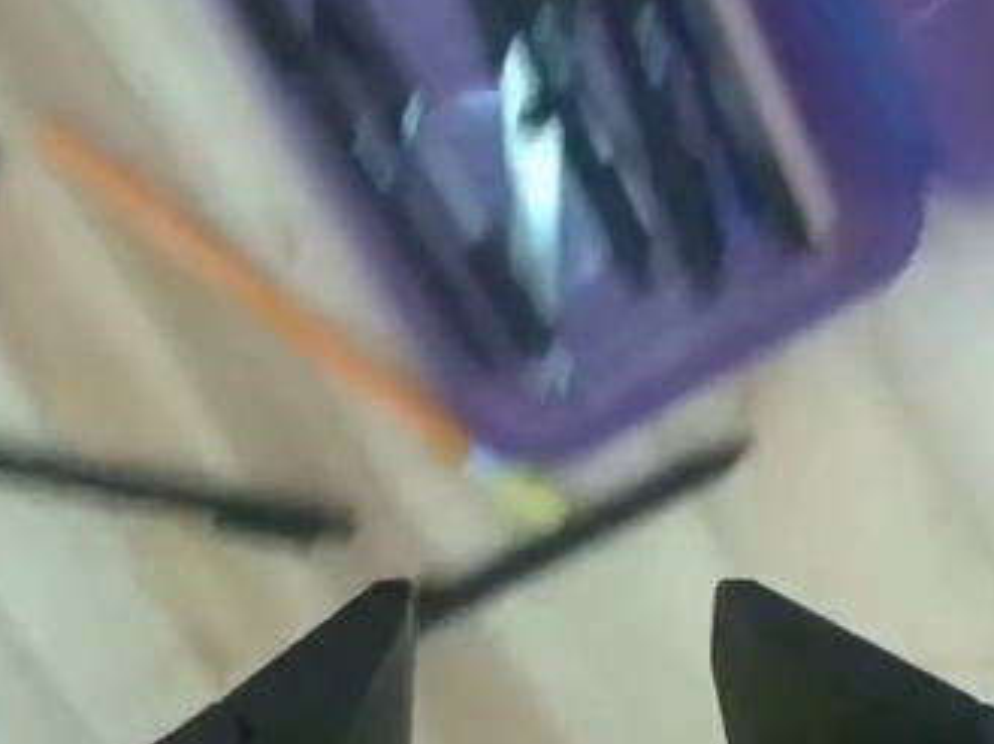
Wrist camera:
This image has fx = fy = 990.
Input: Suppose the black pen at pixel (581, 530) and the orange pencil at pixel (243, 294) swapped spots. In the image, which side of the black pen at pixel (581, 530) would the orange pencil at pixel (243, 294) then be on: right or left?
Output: Right.
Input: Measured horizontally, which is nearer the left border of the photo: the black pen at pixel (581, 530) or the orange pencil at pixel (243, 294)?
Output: The orange pencil.
